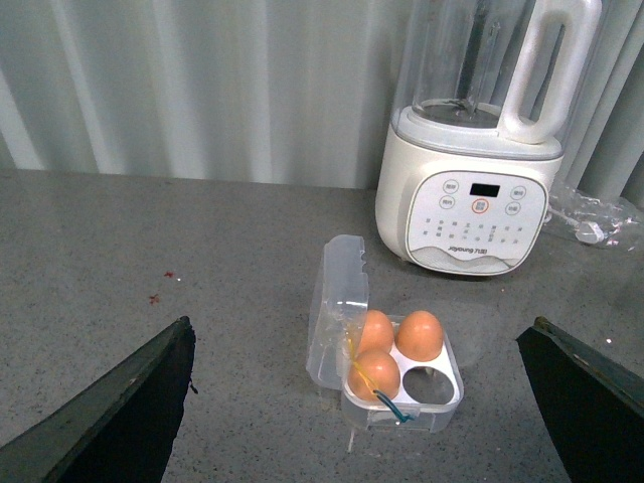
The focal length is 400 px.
Give me the depth of the spot at [535, 287]. 51 cm
At what distance from the camera does the spot at [481, 469] appear? 30 cm
Depth check: is the spot at [144, 113] in front of the spot at [525, 46] from the camera's point of view? no
Tell me the depth offset from the spot at [105, 396] to the spot at [397, 333]. 29 cm
Estimate the real-world distance between the spot at [535, 287] and the spot at [401, 120]. 27 cm
Depth of the spot at [401, 120] from the viewer? 48 cm
